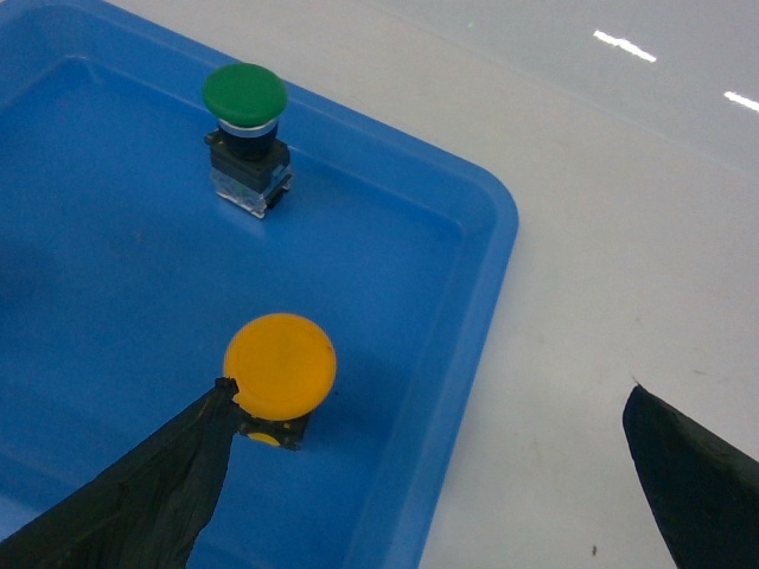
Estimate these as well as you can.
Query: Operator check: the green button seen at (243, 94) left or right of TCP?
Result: Left.
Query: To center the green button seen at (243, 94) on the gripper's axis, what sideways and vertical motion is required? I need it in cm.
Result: 7.6 cm to the left / 4.3 cm up.
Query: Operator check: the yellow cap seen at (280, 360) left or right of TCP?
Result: Left.
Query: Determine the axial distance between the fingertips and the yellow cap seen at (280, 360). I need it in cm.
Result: 5.2 cm.
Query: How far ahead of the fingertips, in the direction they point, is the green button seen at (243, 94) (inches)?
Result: 6.0 in.
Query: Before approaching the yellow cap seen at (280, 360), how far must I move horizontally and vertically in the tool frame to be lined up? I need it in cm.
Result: 4.6 cm to the left / 2.9 cm down.
